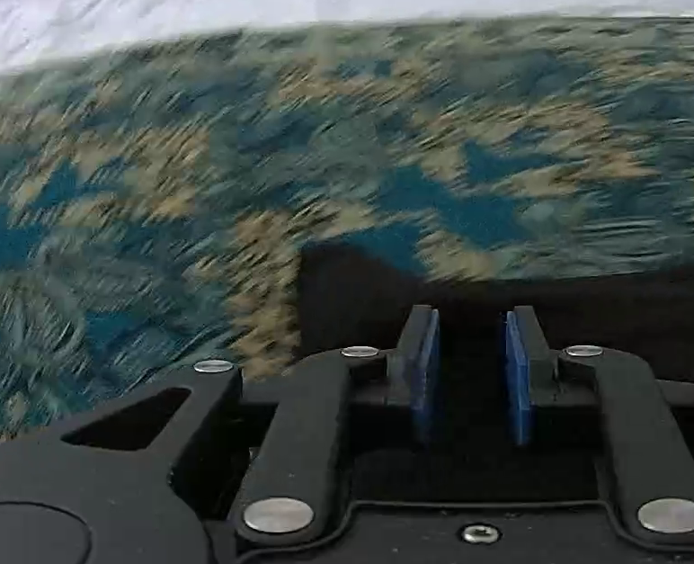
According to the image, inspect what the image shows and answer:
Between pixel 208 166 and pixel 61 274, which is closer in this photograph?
pixel 61 274

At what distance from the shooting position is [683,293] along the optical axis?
8.23 inches

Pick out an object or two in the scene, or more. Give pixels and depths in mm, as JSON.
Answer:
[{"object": "patterned bedspread", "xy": [484, 132], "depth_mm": 364}]

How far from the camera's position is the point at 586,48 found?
473 millimetres

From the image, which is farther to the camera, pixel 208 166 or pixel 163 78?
pixel 163 78

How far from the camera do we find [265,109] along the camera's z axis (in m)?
0.41

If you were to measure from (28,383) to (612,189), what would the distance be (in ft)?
0.89

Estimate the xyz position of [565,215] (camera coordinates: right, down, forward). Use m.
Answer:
(0.098, -0.029, 0.291)

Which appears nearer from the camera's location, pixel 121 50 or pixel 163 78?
pixel 163 78

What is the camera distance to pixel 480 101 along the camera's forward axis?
15.73 inches

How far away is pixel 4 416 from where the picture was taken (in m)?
0.21

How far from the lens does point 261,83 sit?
442mm

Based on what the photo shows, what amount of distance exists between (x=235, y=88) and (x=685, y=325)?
1.100ft

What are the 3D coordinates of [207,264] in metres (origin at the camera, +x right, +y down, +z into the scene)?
(-0.059, -0.006, 0.281)

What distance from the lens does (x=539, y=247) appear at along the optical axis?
0.894 feet

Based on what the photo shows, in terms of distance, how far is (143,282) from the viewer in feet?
0.90

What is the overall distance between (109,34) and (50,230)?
35.6 cm

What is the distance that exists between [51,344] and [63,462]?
18.9cm
